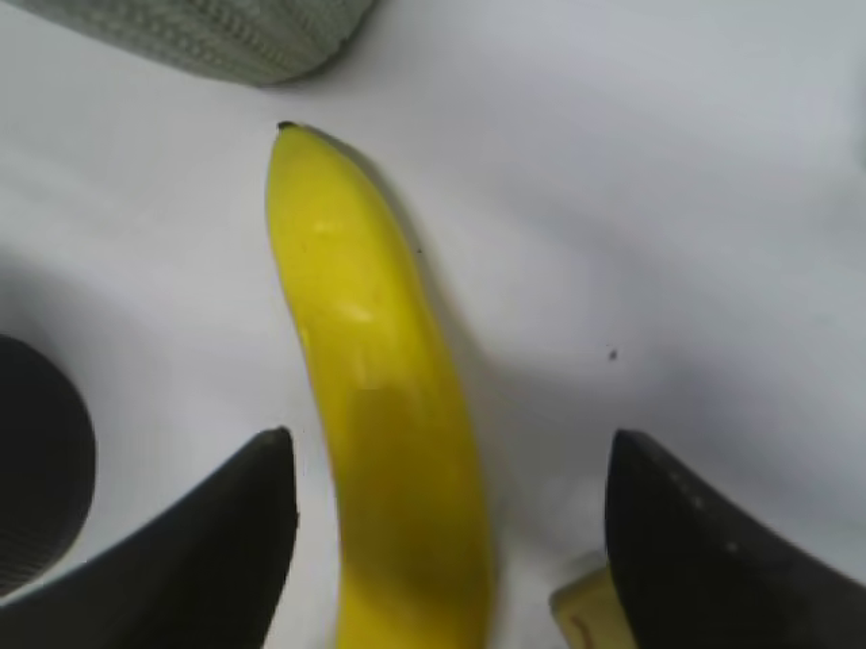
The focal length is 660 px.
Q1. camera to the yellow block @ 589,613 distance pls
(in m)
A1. 0.162

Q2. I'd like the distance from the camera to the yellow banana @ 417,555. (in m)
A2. 0.151

